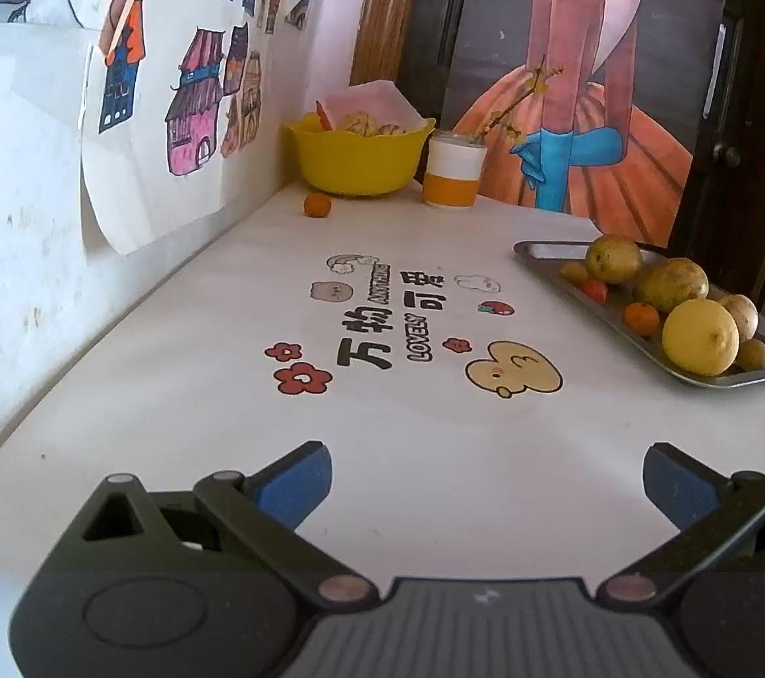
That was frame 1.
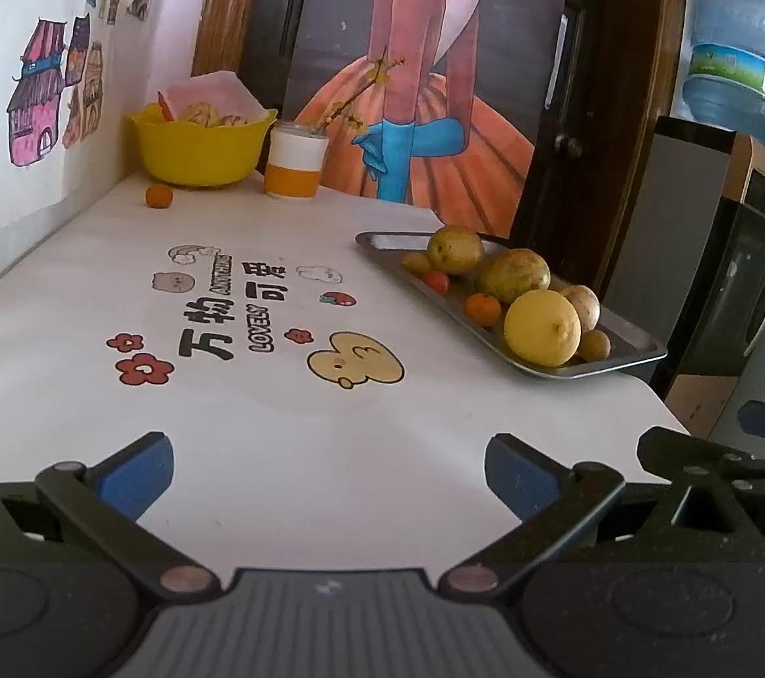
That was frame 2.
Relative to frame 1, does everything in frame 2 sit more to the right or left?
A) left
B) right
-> A) left
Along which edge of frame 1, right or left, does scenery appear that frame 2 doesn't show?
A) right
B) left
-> B) left
